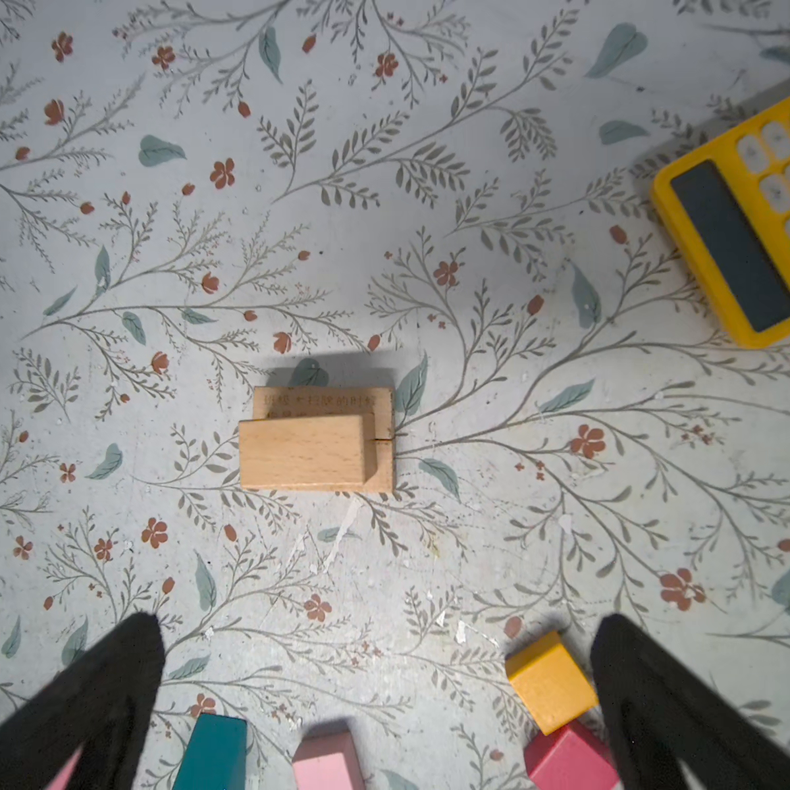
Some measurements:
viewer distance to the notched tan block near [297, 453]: 19.9 cm
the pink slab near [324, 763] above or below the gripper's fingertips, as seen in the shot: Below
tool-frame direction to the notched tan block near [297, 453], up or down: Down
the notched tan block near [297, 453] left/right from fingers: Left: 3.4 cm
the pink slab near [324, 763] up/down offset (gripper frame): Down: 17.1 cm
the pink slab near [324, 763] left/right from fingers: Left: 2.6 cm
